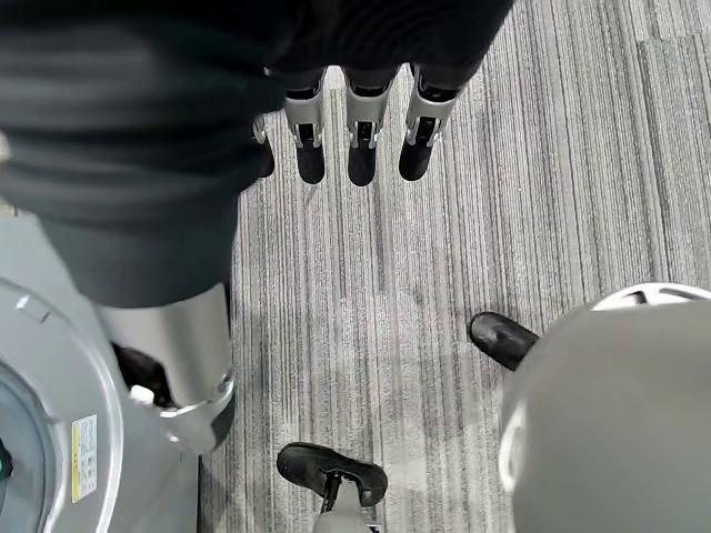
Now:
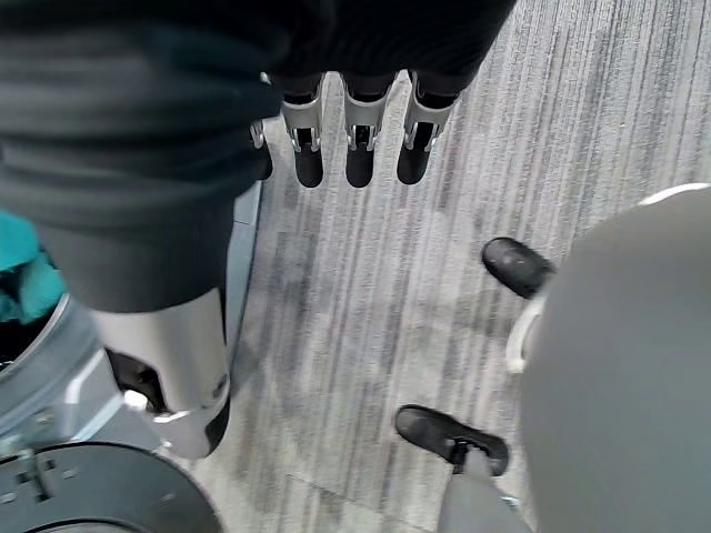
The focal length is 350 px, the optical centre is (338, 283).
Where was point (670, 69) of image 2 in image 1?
[548, 131]
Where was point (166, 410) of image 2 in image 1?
on the gripper
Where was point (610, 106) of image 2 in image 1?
[505, 173]
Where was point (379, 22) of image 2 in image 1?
on the gripper
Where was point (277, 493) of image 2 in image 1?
out of view
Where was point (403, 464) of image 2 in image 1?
out of view
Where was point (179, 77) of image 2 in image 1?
on the gripper
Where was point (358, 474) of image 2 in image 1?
out of view
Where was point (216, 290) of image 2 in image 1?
on the gripper
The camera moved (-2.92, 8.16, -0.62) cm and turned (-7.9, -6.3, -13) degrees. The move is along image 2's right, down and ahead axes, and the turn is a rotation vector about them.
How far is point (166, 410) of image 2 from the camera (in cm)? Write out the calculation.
Match in image 1: it moves with the camera, so can't triangulate
Estimated depth ≈ 7.9 cm
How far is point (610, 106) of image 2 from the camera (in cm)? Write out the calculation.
Match in image 1: (505, 173)
Lens distortion: small
Without the rotation = (505, 173) rotated by (7.9, 6.3, 13) degrees = (594, 159)
Disparity in y = 159 - 106 = 53 px
Pixels from centre = 159 - 283 = -124 px
Depth = (focal length × move down - pixels from centre × move ahead) / disparity = (350 × 8.16 - (-124) × (-0.62)) / 53 = (2856 - 76.88) / 53 = 2779.12 / 53 = 52.4 cm
